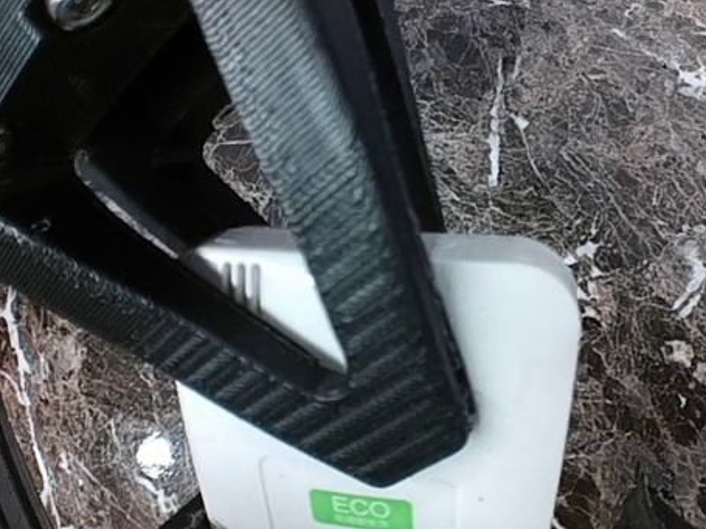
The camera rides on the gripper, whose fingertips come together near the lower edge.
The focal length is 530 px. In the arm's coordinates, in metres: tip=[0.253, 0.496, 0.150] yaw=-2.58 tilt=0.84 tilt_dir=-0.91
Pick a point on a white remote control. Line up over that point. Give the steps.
White remote control: at (474, 490)
Spot straight below the gripper: (427, 514)
Gap right in the picture ~ 0.009 m
Gap up in the picture ~ 0.007 m
Picture right, in the arm's axes = (cos(yaw), sin(yaw)) = (cos(-2.58), sin(-2.58)) = (-0.846, -0.533)
Picture up, in the arm's axes = (-sin(yaw), cos(yaw)) = (0.533, -0.846)
Move = gap right * picture right + gap up * picture up = 0.009 * (-0.846, -0.533) + 0.007 * (0.533, -0.846) = (-0.004, -0.011) m
Target = tip + move = (0.253, 0.496) + (-0.004, -0.011) = (0.249, 0.485) m
Length of the move = sqrt((-0.004)**2 + (-0.011)**2) = 0.012 m
Lined up before moving (within 0.02 m)? 0.012 < 0.02, so yes
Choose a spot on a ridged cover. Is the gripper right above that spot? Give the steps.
Ridged cover: at (239, 276)
Spot straight below the gripper: (427, 514)
Gap right in the picture ~ -0.017 m
Gap up in the picture ~ 0.032 m
Picture right, in the arm's axes = (cos(yaw), sin(yaw)) = (cos(-2.58), sin(-2.58)) = (-0.846, -0.533)
Picture up, in the arm's axes = (-sin(yaw), cos(yaw)) = (0.533, -0.846)
Move = gap right * picture right + gap up * picture up = -0.017 * (-0.846, -0.533) + 0.032 * (0.533, -0.846) = (0.031, -0.018) m
Target = tip + move = (0.253, 0.496) + (0.031, -0.018) = (0.284, 0.478) m
Length of the move = sqrt(0.031**2 + (-0.018)**2) = 0.036 m
Lined up (within 0.02 m)? 0.036 >= 0.02, so no
